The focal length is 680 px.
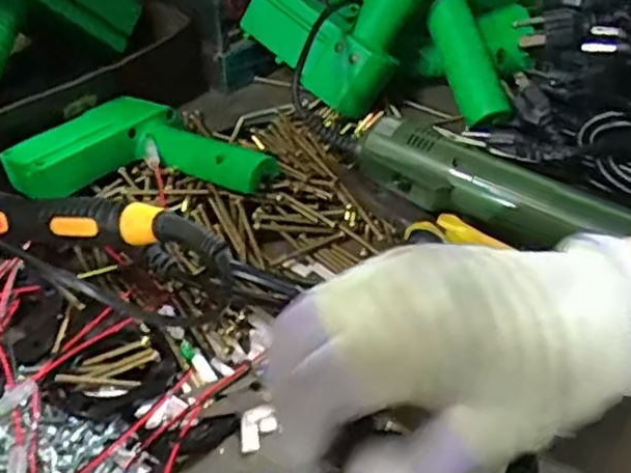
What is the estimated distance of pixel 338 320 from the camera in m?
0.22

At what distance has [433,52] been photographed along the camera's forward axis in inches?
20.28

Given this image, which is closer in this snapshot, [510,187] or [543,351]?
[543,351]

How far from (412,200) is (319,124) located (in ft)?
0.25

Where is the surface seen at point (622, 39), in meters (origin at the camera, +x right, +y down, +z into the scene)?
(0.196, -0.125, 0.434)

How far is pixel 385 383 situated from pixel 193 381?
0.14 metres

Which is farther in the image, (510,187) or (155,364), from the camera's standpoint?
(510,187)

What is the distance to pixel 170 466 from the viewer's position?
0.29 m

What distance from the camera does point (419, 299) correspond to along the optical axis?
0.687ft

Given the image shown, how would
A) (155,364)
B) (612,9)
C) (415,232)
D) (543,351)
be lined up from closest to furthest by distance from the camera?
(543,351) < (155,364) < (415,232) < (612,9)

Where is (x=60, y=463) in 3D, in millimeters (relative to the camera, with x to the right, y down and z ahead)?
(-109, 97, 288)

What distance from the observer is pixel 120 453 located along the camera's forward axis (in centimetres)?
30.0

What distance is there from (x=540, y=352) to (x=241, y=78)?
424 mm

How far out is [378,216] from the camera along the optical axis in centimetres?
41.8

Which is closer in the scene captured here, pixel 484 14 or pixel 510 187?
pixel 510 187

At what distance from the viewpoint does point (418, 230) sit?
15.20 inches

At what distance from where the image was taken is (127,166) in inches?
17.82

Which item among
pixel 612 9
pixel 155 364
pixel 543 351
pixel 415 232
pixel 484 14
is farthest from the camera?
pixel 484 14

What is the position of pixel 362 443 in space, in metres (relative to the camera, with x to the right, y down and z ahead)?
(0.017, 0.073, 0.241)

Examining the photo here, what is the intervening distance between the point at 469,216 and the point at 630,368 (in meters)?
0.18

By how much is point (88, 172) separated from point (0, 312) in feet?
0.38

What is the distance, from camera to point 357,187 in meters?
0.43

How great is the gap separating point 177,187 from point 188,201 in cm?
1.7
